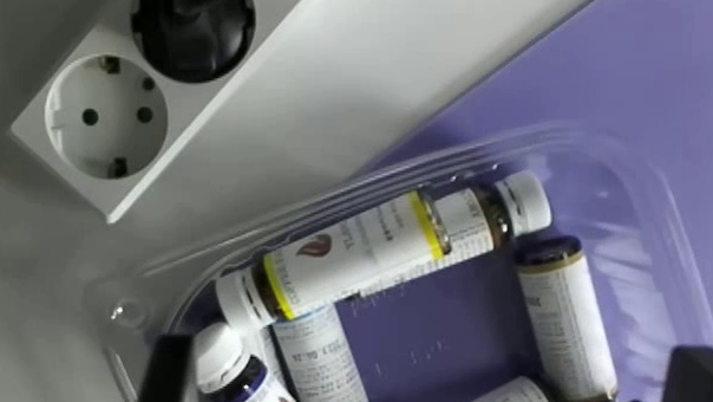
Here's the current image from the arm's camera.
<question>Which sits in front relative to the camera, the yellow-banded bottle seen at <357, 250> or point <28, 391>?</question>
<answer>The yellow-banded bottle seen at <357, 250>.</answer>
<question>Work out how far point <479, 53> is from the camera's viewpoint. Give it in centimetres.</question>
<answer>32.5 cm.</answer>
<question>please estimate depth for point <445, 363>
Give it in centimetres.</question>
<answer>33.4 cm.</answer>
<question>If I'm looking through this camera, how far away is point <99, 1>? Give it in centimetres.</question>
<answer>31.3 cm.</answer>
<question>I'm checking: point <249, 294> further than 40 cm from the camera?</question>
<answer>No.</answer>
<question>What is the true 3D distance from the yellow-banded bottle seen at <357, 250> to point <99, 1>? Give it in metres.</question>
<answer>0.132 m.</answer>
